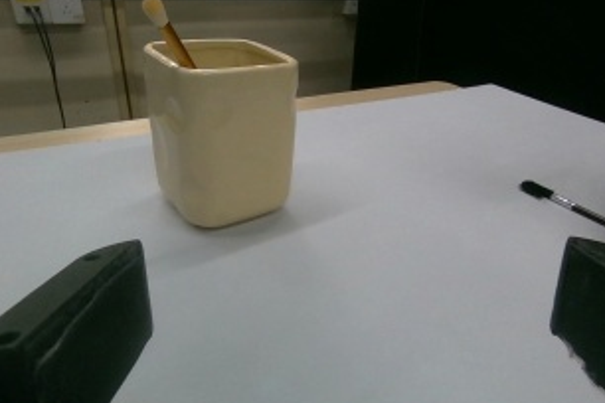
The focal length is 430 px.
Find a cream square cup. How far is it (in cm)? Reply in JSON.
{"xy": [224, 129], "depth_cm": 25.8}
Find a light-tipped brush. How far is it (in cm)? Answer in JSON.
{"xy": [161, 24], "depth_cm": 22.4}
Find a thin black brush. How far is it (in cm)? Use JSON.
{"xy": [602, 222], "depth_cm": 35.3}
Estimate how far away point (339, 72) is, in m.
1.952
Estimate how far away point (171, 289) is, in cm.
25.1
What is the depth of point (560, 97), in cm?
113.7
